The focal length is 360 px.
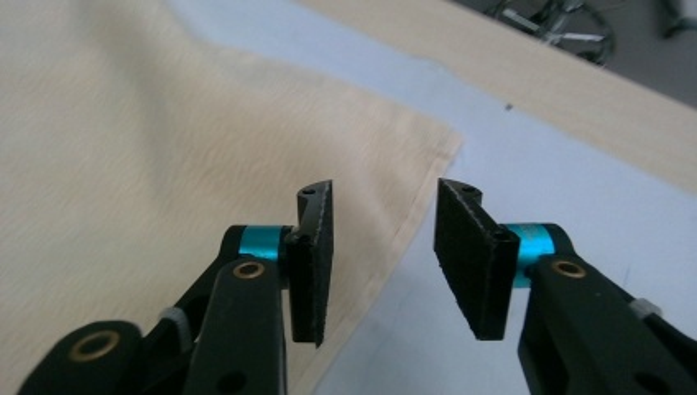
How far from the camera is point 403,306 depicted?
0.436 ft

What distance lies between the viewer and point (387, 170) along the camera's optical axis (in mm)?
157

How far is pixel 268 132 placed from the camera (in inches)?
6.39

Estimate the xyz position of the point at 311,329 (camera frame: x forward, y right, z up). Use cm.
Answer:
(7.6, -0.8, -2.8)

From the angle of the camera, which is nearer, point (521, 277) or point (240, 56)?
point (521, 277)

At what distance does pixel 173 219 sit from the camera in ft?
0.467

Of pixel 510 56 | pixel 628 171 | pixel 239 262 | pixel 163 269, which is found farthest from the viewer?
pixel 510 56

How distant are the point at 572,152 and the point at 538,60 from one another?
6.2cm

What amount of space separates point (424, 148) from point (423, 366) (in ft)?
0.295

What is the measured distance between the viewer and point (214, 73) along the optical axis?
175 millimetres

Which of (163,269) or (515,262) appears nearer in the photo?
(515,262)

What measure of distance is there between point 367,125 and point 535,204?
0.081 meters

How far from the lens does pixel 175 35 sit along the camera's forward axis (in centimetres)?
18.4

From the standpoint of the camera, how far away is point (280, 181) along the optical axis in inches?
5.99

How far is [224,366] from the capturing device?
4.9 centimetres

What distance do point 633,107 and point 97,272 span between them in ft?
0.851

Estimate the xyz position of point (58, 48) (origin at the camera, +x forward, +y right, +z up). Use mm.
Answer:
(176, -144, 74)

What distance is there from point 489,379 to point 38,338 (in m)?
0.156

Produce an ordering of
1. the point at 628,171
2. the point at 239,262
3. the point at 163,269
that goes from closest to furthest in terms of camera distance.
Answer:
the point at 239,262, the point at 163,269, the point at 628,171

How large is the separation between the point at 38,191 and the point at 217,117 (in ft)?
0.252

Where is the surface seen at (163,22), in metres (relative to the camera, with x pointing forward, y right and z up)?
(0.188, -0.098, 0.093)

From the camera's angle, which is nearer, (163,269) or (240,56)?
(163,269)

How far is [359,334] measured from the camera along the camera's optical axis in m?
0.128
